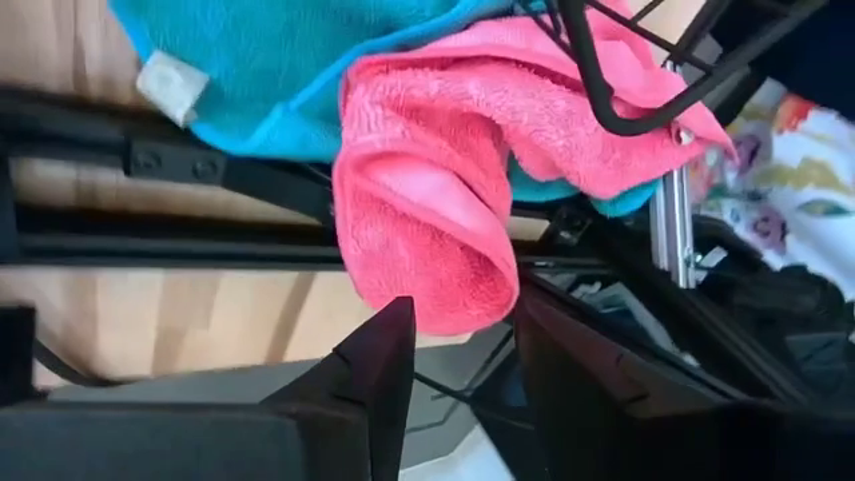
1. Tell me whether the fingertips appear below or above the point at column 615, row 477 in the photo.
Above.
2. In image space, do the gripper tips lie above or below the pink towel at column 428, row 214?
Below.
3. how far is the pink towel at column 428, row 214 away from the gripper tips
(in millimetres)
Roughly 59 millimetres.
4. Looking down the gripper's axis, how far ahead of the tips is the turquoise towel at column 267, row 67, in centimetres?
Roughly 10.4 centimetres.
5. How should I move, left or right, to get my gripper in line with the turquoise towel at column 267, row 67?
Left.
